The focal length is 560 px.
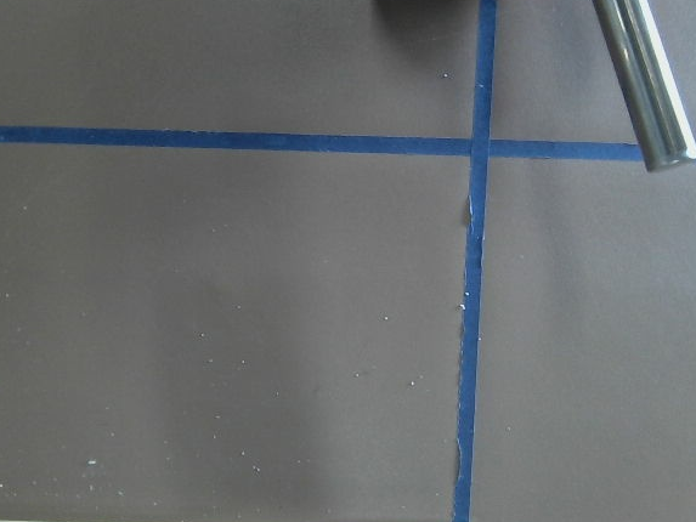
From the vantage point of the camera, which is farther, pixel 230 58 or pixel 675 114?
pixel 230 58

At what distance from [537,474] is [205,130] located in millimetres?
291

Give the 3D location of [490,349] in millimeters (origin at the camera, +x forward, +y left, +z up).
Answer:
(342, -86, -53)

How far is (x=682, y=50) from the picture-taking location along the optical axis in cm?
32.9

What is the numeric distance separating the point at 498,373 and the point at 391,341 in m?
0.07

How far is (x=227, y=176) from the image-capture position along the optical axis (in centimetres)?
33.7

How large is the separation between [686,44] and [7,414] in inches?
18.41

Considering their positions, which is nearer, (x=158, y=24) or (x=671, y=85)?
(x=671, y=85)

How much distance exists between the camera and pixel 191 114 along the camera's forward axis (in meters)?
0.34

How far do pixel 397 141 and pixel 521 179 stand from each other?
0.08 meters

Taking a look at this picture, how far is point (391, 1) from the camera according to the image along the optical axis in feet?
1.08

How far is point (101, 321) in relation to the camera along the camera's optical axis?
0.34m

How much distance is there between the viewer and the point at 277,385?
1.131 feet

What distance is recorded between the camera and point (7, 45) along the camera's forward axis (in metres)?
0.33

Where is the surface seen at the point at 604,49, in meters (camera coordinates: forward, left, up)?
(0.330, -0.150, 0.124)

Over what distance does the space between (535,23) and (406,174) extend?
0.376 feet

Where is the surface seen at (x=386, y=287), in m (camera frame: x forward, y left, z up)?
(0.340, -0.023, -0.016)

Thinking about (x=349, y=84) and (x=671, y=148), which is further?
(x=349, y=84)

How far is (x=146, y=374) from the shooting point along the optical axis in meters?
0.34

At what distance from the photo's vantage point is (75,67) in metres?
0.33

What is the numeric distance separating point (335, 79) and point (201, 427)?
228mm
